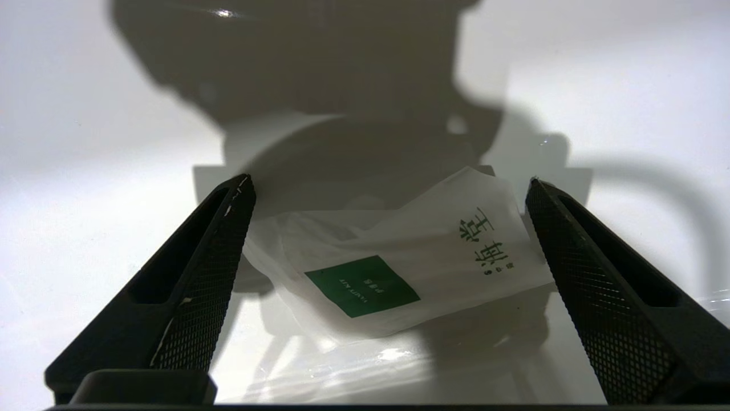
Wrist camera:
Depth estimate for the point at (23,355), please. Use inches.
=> 5.9 in
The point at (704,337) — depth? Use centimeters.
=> 6.6 cm
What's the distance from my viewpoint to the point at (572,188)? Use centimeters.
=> 12.8 cm
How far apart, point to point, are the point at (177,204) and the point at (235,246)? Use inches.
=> 1.5 in
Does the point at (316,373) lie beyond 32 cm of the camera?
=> No
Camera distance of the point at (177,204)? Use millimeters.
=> 127 mm
